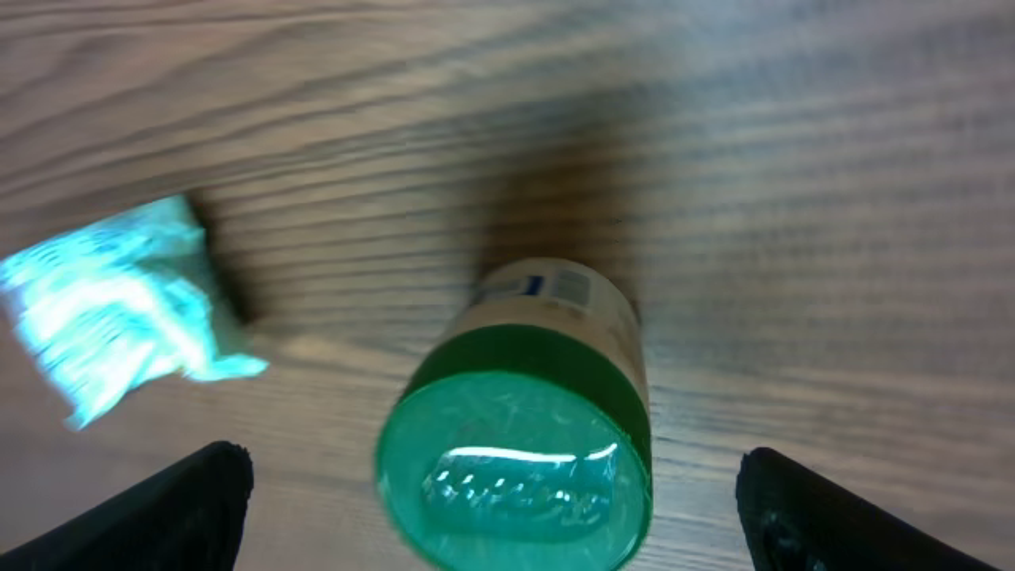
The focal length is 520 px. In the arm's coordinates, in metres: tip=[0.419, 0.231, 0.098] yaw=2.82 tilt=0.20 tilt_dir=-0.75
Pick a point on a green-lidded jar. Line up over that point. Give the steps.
Green-lidded jar: pixel (516, 452)
Where the gripper would land: (517, 415)
Gap right in the image ≈ 0.000 m
Gap up in the image ≈ -0.009 m
Image right, in the arm's axes = (cos(yaw), sin(yaw)) = (cos(2.82), sin(2.82)) = (-0.949, 0.316)
Image up, in the arm's axes = (-sin(yaw), cos(yaw)) = (-0.316, -0.949)
Move = gap right × image right + gap up × image up = 0.000 × (-0.949, 0.316) + (-0.009) × (-0.316, -0.949) = (0.003, 0.009) m
Goal = tip + move = (0.419, 0.231) + (0.003, 0.009) = (0.422, 0.240) m
Distance to move = √(0.003² + 0.009²) = 0.009 m
Lined up already (within 0.02 m)? 0.009 < 0.02, so yes
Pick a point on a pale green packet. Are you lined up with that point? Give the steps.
Pale green packet: pixel (121, 316)
Where the gripper would land: (517, 415)
Gap right in the image ≈ -0.157 m
Gap up in the image ≈ -0.011 m, after correcting for the viewing angle (in raw pixels, the point is above the landing spot)
Image right, in the arm's axes = (cos(yaw), sin(yaw)) = (cos(2.82), sin(2.82)) = (-0.949, 0.316)
Image up, in the arm's axes = (-sin(yaw), cos(yaw)) = (-0.316, -0.949)
Move = gap right × image right + gap up × image up = -0.157 × (-0.949, 0.316) + (-0.011) × (-0.316, -0.949) = (0.152, -0.039) m
Goal = tip + move = (0.419, 0.231) + (0.152, -0.039) = (0.571, 0.192) m
Distance to move = √(0.152² + (-0.039)²) = 0.157 m
Lined up (within 0.02 m)? 0.157 ≥ 0.02, so no
